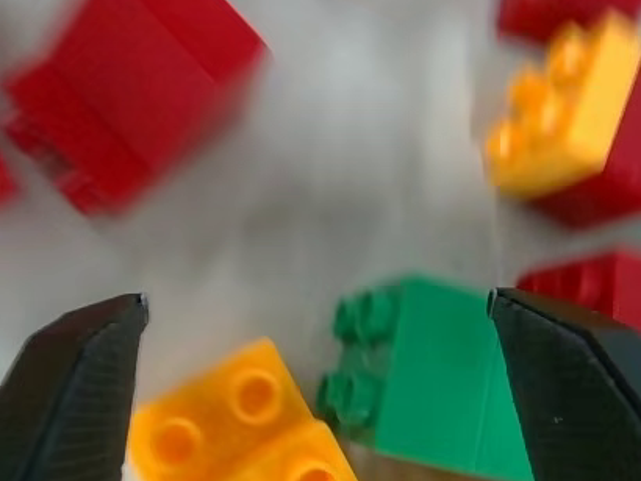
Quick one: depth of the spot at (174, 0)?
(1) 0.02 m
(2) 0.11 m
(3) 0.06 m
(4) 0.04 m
2
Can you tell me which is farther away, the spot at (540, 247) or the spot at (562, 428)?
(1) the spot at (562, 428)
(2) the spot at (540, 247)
2
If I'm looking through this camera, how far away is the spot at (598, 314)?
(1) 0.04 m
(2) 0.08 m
2
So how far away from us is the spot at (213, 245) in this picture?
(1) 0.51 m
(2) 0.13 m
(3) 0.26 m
2
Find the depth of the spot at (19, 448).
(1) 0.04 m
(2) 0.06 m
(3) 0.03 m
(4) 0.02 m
2
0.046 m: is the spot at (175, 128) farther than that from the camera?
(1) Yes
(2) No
1
